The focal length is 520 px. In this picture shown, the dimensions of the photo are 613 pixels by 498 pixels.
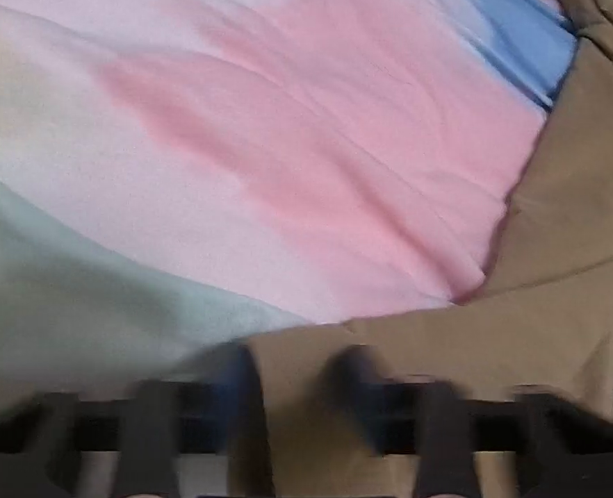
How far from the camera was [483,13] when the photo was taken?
319 mm

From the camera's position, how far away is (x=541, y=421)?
0.08 m

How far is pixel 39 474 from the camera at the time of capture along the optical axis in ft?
0.20

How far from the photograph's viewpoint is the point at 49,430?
7.5cm

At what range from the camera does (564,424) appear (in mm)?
81
